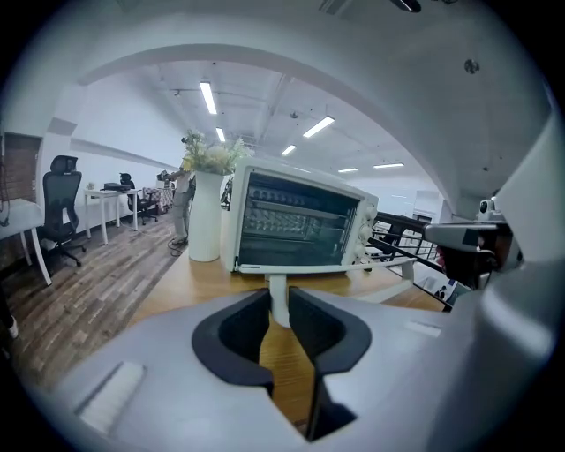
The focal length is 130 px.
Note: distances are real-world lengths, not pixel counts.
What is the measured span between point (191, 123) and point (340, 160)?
628.8cm

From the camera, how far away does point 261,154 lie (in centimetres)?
560.8

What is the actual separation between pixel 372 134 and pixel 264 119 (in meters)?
3.437

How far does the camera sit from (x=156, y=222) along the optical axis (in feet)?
8.309

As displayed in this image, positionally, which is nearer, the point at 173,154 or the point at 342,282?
the point at 342,282

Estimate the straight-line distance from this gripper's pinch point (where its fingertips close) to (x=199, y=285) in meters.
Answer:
0.231

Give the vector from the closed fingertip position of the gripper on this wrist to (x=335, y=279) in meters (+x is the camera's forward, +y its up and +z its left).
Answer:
(0.240, -0.109, -0.152)

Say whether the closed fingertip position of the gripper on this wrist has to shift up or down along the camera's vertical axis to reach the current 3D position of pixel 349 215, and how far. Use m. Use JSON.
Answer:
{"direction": "up", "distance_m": 0.076}

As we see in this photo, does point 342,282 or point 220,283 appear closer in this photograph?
point 220,283

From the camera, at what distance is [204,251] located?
32.1cm

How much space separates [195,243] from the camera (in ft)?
1.030

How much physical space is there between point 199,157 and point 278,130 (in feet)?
17.375

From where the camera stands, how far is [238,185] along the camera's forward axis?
0.838ft

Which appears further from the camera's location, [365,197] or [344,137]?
[344,137]

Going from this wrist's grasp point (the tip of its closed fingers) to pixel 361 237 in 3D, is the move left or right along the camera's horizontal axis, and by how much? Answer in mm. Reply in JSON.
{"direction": "right", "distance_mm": 236}

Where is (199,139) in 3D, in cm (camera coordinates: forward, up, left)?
(25.1, 19.8, 19.0)

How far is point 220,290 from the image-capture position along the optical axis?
23.7cm

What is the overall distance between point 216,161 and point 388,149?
5.671 meters

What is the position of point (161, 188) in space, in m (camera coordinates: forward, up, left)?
(2.723, 0.914, 3.086)

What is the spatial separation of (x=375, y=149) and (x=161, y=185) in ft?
22.726

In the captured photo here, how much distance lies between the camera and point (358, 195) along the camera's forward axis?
33.9cm

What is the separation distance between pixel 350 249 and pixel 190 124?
5.906 metres

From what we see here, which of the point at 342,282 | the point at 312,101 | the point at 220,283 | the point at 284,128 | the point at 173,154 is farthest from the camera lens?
the point at 284,128

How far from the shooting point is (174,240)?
6.187 ft

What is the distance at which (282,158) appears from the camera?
575.2 cm

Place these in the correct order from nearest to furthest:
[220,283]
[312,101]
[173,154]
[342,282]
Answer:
[220,283]
[342,282]
[312,101]
[173,154]

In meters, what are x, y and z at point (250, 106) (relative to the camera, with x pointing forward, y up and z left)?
(3.018, 3.361, 0.859)
